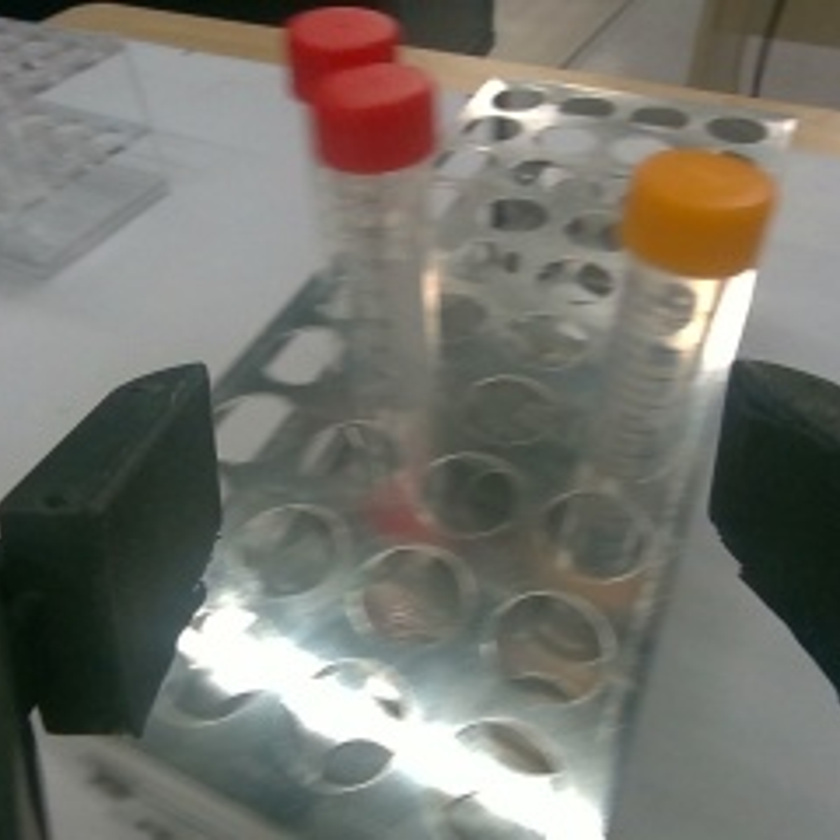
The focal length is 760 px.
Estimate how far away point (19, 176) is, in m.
0.31
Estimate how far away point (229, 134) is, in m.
0.41
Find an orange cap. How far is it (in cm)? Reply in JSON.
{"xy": [698, 208], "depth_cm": 10.6}
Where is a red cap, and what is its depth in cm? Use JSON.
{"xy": [372, 99], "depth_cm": 11.8}
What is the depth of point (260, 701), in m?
0.12
